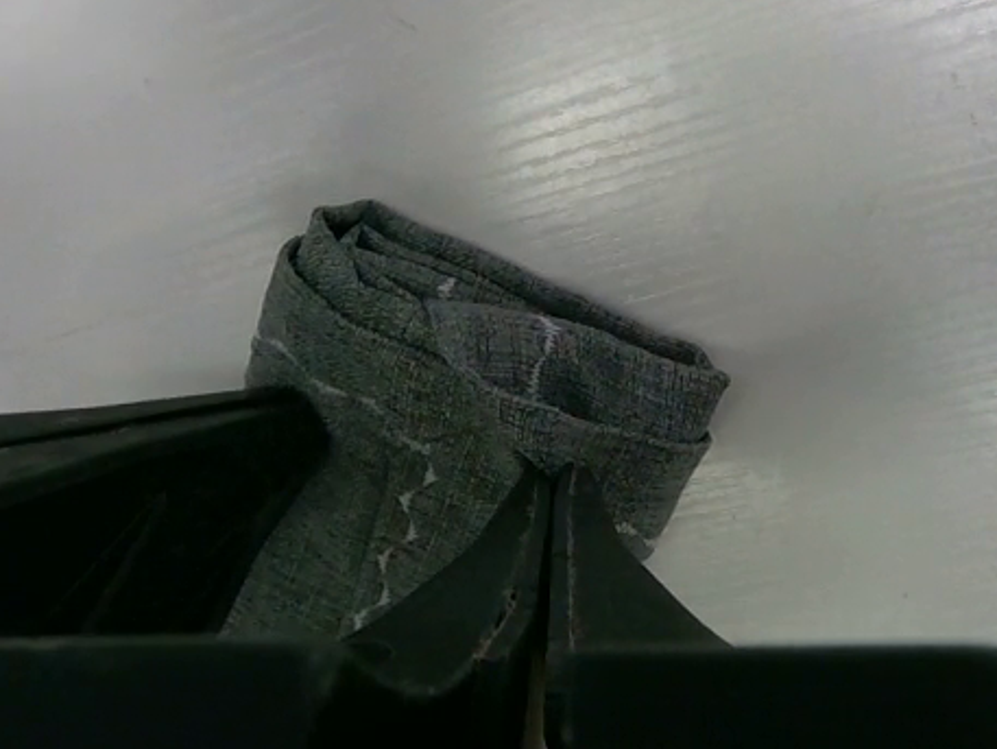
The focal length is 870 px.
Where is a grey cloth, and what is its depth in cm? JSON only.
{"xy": [457, 372], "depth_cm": 15.8}
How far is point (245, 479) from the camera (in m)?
0.162
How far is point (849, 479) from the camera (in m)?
0.172
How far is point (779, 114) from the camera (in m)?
0.154
